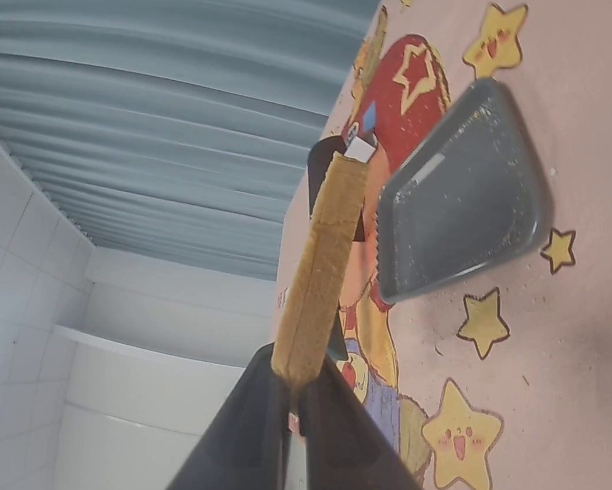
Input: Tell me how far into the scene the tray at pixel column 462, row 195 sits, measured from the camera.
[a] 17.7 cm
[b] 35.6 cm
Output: [a]
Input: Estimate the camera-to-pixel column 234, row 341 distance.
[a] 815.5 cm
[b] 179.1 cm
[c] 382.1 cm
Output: [c]
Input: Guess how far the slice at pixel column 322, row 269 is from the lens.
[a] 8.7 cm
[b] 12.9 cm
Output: [a]
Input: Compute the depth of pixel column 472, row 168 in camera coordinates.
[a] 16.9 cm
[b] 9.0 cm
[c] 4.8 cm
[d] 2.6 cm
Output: [a]
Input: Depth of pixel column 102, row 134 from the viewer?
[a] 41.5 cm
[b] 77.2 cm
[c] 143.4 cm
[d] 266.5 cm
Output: [c]
